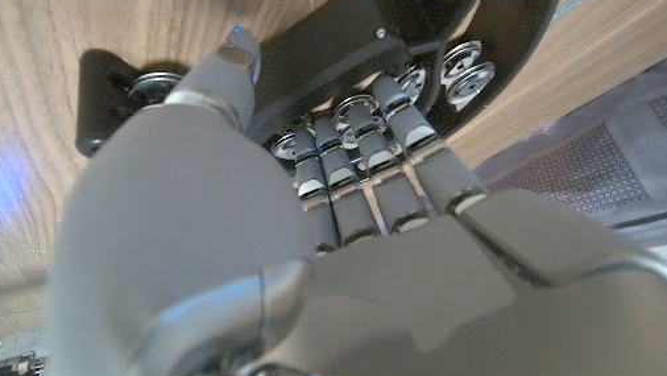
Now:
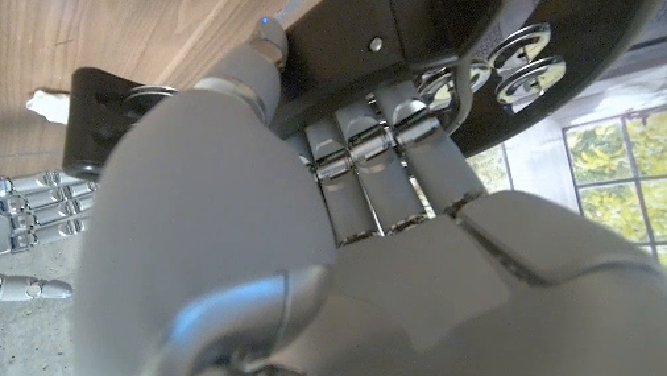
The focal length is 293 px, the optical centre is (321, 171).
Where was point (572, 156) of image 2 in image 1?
out of view
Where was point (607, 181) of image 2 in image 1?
out of view
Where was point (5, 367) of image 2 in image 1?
out of view
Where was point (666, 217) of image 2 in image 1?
out of view
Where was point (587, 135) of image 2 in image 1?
out of view
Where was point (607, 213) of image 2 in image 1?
out of view
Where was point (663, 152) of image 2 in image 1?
out of view
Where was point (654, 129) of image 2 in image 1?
out of view
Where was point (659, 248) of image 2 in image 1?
out of view
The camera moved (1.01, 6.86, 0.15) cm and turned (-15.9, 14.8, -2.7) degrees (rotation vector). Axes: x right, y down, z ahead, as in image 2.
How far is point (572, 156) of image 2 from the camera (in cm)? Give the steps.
Match in image 1: out of view, so can't triangulate
Depth ≈ 36.7 cm
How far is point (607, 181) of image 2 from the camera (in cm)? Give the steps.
Match in image 1: out of view, so can't triangulate
Depth ≈ 35.2 cm
